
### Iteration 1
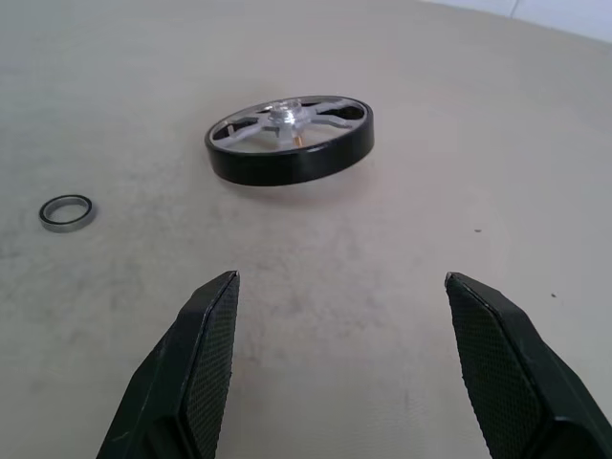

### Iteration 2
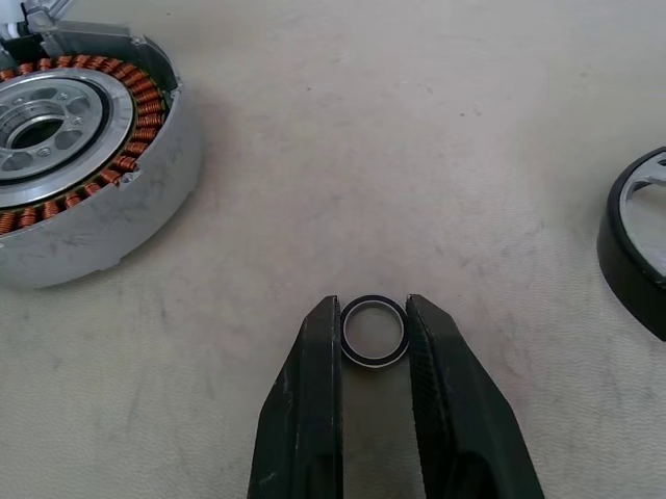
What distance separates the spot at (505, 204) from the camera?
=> 0.12 m
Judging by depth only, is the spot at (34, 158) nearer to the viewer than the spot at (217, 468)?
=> no
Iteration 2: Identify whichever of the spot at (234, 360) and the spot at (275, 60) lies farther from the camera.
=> the spot at (275, 60)
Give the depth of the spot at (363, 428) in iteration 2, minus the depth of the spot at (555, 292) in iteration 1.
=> -0.06 m
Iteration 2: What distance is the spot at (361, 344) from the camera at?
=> 0.10 m
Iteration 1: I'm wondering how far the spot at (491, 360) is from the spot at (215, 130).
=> 0.18 m
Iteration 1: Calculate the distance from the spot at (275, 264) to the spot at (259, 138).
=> 0.10 m
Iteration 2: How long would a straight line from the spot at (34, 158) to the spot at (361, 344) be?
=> 0.11 m
